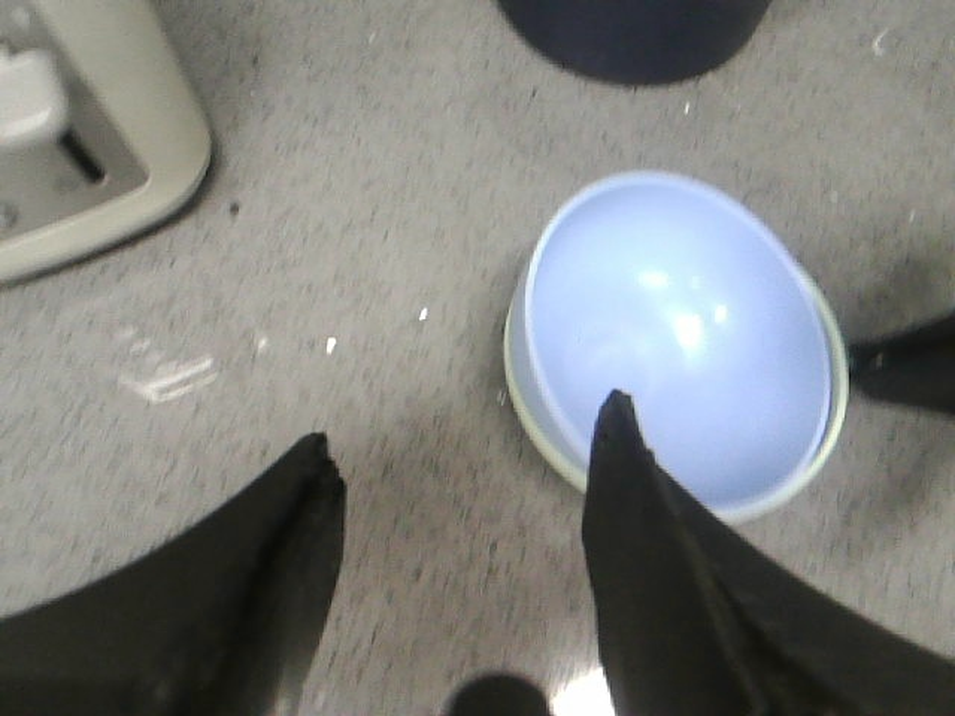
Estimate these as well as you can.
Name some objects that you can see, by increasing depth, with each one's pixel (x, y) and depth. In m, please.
1. beige plastic appliance: [105, 136]; 0.282 m
2. white bowl: [663, 290]; 0.342 m
3. black cylindrical container: [614, 41]; 0.372 m

